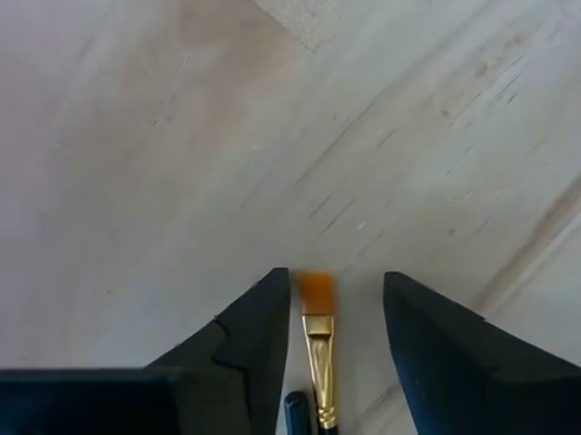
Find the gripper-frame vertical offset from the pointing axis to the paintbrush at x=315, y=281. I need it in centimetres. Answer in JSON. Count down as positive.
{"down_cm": -0.3}
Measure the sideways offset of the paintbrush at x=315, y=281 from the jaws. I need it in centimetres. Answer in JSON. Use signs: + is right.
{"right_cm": -0.6}
